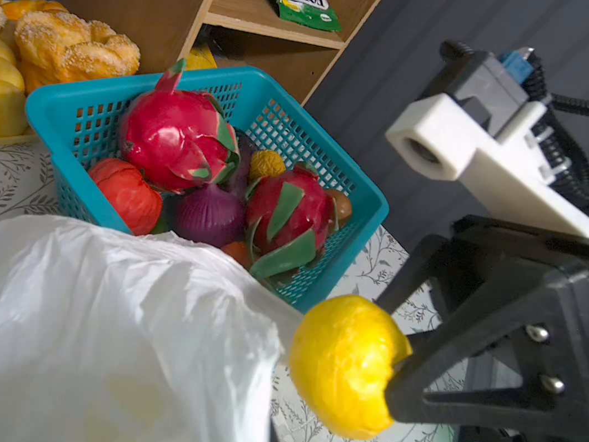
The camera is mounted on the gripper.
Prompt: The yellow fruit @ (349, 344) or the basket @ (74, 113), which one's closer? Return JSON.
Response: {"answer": "yellow fruit"}

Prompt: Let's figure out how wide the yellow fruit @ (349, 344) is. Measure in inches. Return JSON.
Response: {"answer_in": 1.7}

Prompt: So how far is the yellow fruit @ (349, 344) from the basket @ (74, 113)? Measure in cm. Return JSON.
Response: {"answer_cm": 27.8}

